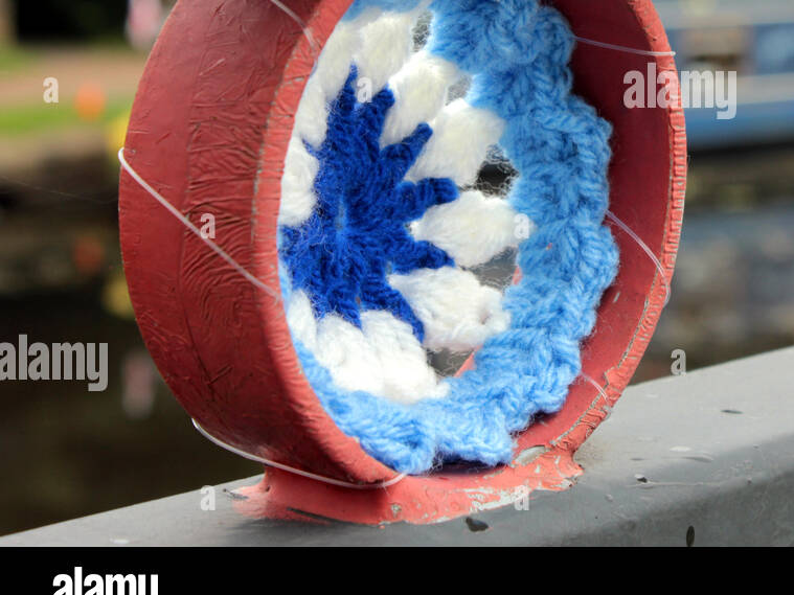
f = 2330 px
Q1. Checking: how far is the blue and white crochet at column 430, row 215 from my camera right now?
A1. 45.2 cm

Q2. How wide should I open the fingers to get around the dark blue crochet star at column 363, row 214?
A2. 4.5 cm

Q3. What's the z-distance of the dark blue crochet star at column 363, row 214 from the camera?
A3. 44.3 cm

Q4. Between the blue and white crochet at column 430, row 215 and the blue crochet border at column 540, row 191, how far is it?
A4. 2.3 cm

